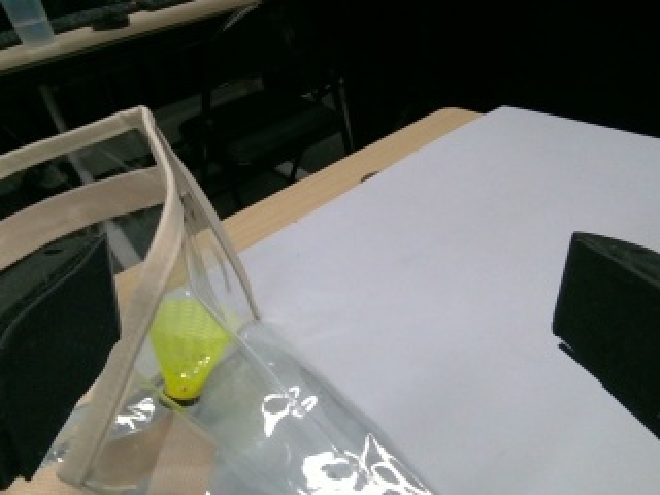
**Question:** From the camera, how far is pixel (246, 166) (mm)? Leave out the unit.
**Answer:** 1193

**Question:** Estimate the distance that separates pixel (302, 370) and pixel (147, 291). Answer in mm. Leave out the unit.
**Answer:** 206

**Question:** Guess how far pixel (450, 100) is from the lens. Answer in mm. Leave out the unit.
**Answer:** 1413

**Question:** Which of pixel (302, 370) and pixel (147, 291) is at the greater distance from the camera?
**Answer:** pixel (302, 370)

**Question:** From where the camera sits, does pixel (609, 75) lie nearer than pixel (242, 240)?
**Answer:** No.

**Question:** Where along the depth axis is pixel (161, 166), counting from the camera (mm)? Leave out the unit.
**Answer:** 197

